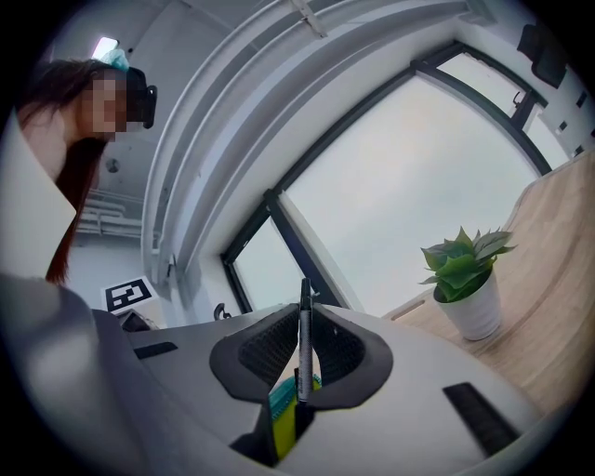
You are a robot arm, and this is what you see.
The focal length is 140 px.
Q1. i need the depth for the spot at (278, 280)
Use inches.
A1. 43.2 inches

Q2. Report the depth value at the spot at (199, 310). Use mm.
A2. 1252 millimetres

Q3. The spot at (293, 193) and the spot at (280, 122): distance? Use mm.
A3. 519 millimetres

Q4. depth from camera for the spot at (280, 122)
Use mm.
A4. 729 millimetres

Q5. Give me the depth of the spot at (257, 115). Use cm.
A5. 75.1 centimetres

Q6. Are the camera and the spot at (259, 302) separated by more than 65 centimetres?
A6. yep

